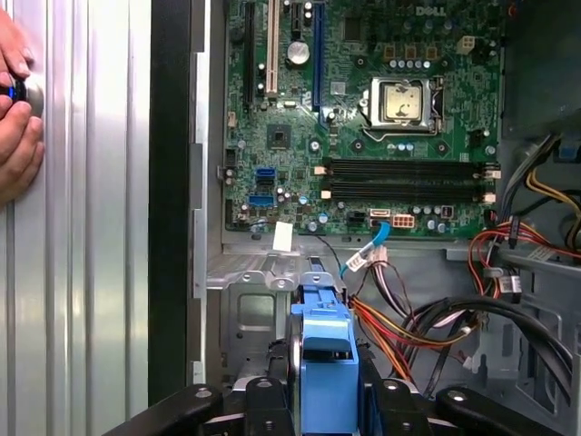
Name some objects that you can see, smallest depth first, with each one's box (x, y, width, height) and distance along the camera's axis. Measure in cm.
1. black cable bundle: [399, 296, 174, 108]; 22.4 cm
2. orange wire bundle: [350, 297, 121, 85]; 27.8 cm
3. green computer motherboard: [222, 0, 282, 238]; 32.6 cm
4. open metal computer case: [188, 1, 393, 430]; 34.6 cm

